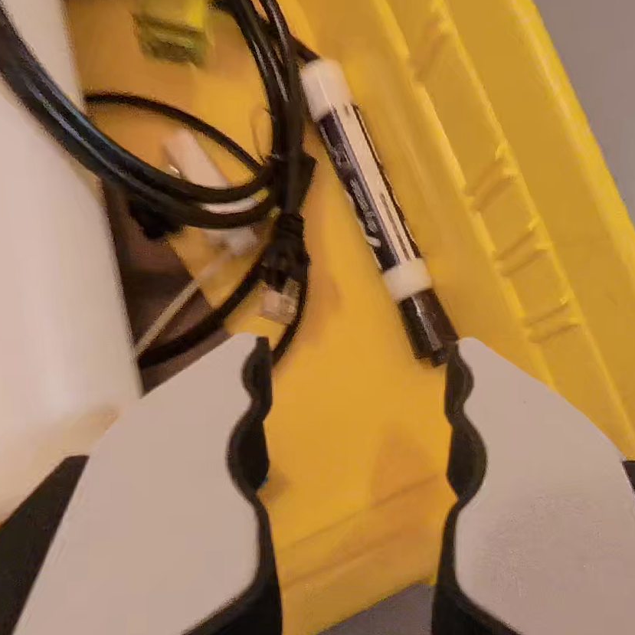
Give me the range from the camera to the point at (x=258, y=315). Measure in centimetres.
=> It's about 23.2 centimetres away.
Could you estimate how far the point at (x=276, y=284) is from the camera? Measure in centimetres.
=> Roughly 21.7 centimetres.
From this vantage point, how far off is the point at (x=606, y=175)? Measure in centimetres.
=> Approximately 15.1 centimetres.
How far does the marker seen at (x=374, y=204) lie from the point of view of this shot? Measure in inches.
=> Roughly 9.1 inches.
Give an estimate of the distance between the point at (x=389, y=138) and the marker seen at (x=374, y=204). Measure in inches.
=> Straight line: 1.0 inches.
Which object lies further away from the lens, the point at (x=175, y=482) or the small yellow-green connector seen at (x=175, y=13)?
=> The small yellow-green connector seen at (x=175, y=13) is the farther one.
